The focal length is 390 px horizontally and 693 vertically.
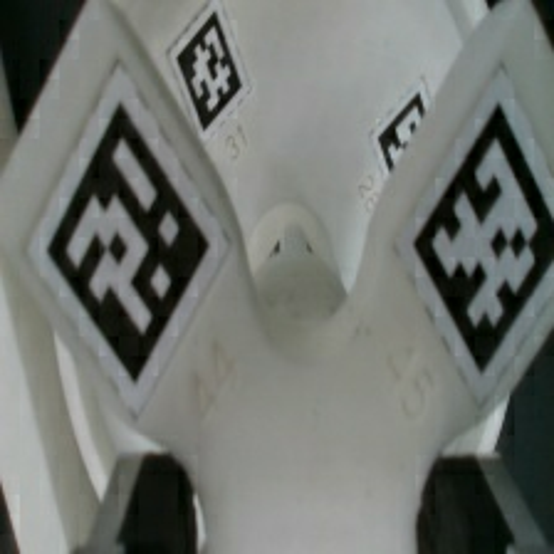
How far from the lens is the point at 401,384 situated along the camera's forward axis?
0.07m

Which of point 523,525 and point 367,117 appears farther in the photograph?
point 367,117

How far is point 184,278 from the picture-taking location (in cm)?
6.4

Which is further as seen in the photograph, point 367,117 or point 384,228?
point 367,117

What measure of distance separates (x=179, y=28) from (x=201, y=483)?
12.5 cm

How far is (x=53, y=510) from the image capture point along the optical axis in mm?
163

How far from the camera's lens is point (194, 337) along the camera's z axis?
66 mm

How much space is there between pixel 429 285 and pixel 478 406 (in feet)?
0.05

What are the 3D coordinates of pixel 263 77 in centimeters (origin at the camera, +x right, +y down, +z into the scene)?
(-0.8, -4.7, 16.7)

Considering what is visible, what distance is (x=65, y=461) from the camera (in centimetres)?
16.9

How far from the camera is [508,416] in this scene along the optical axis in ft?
0.65

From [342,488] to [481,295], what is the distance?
3.1 cm

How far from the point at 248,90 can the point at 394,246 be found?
11.7 cm

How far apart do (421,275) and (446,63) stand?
0.413 ft

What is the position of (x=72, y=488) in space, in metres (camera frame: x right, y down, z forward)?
(-0.090, 0.053, 0.170)

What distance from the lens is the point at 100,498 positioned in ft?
0.59

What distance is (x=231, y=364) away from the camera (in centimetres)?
6.8

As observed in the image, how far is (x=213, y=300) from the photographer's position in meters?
0.07

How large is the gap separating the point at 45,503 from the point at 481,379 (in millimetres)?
168

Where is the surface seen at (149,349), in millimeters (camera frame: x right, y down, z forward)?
(-22, 7, 65)

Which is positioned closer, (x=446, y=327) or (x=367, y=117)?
(x=446, y=327)
